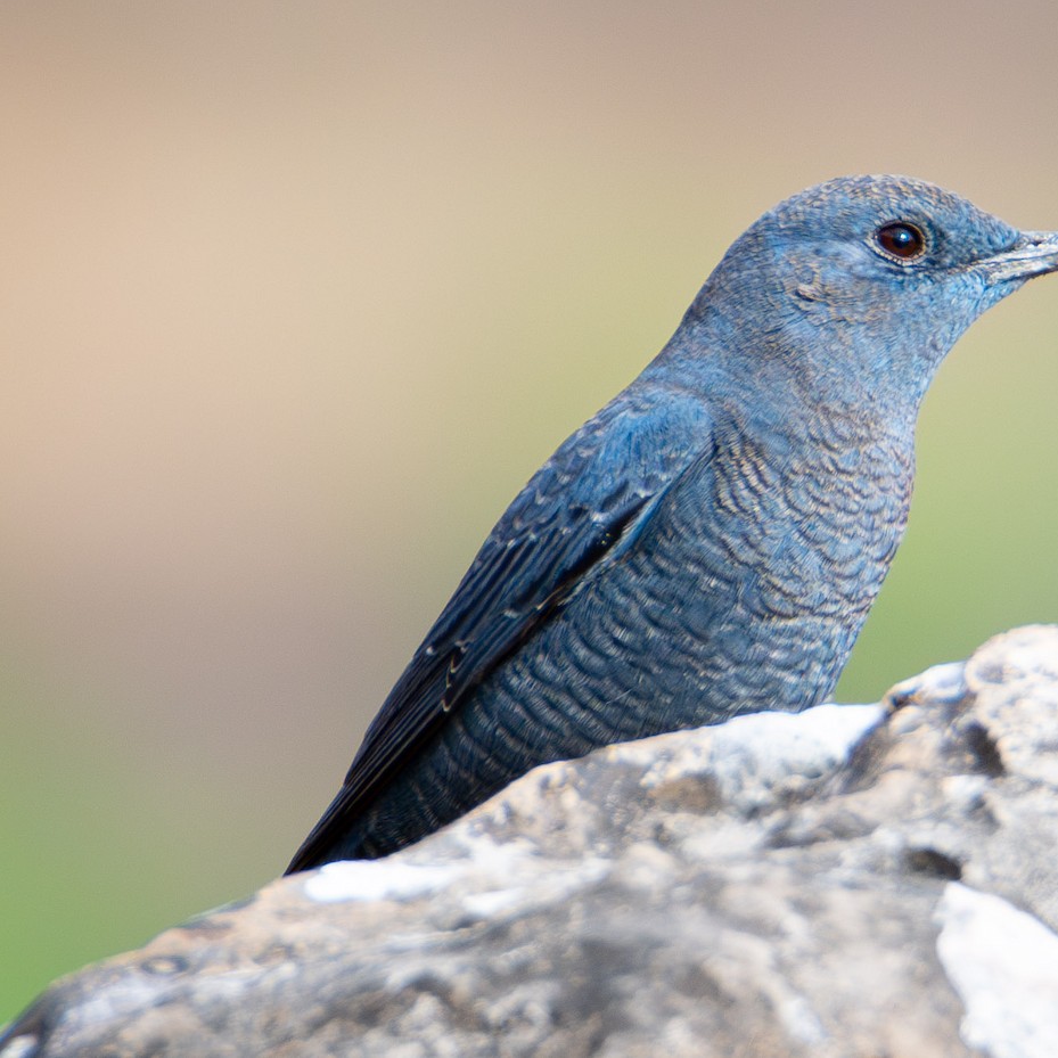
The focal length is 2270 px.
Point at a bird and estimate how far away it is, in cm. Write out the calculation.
Pixel: (703, 510)
Endpoints: (286, 872), (990, 216)
Span in pixels = sqrt((990 - 286)**2 + (872 - 216)**2) = 962 px
Physical span ~ 16.0 cm
Depth = focal length * physical span / span in pixels = 2270 * 16.0 / 962 = 37.8 cm
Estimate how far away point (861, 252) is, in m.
0.39
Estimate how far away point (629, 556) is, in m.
0.37
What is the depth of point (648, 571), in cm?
37.0
